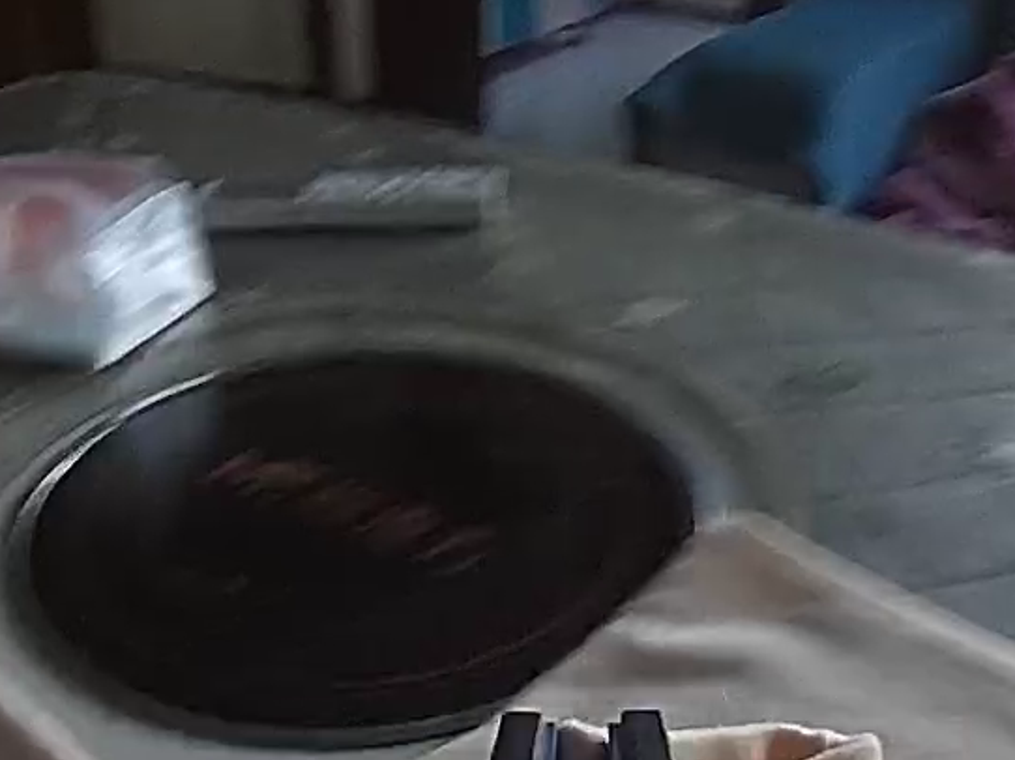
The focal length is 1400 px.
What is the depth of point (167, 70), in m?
2.822
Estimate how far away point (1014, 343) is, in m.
0.573
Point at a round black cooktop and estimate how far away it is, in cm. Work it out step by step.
Pixel: (339, 545)
Edge pixels: (20, 577), (692, 521)
Size in pixels = √((692 − 20)² + (577 − 521)²) = 674 px
True size ≈ 22.3 cm
Depth = focal length × true size ÷ size in pixels = 1400 × 22.3 ÷ 674 = 46.3 cm
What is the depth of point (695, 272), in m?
0.640
